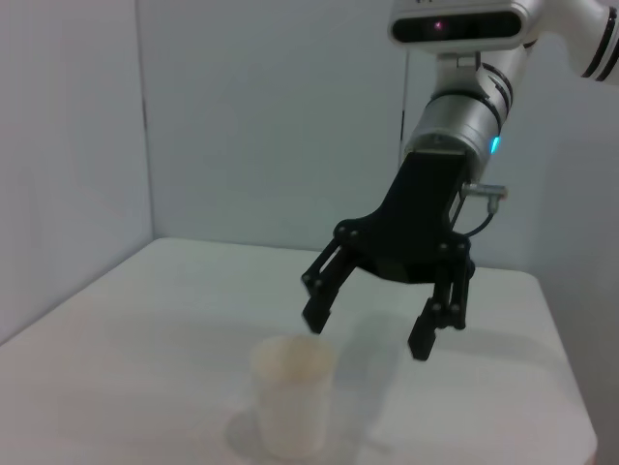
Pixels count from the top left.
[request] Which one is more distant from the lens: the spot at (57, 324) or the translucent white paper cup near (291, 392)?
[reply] The spot at (57, 324)
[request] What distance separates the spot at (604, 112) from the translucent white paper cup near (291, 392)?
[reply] 60.0 cm
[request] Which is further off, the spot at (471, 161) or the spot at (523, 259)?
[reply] The spot at (523, 259)
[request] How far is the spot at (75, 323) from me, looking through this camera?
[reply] 68.5 cm
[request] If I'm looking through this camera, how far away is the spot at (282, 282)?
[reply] 81.7 cm
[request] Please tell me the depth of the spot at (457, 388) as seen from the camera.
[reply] 58.4 cm
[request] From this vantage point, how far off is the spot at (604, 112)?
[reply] 78.7 cm
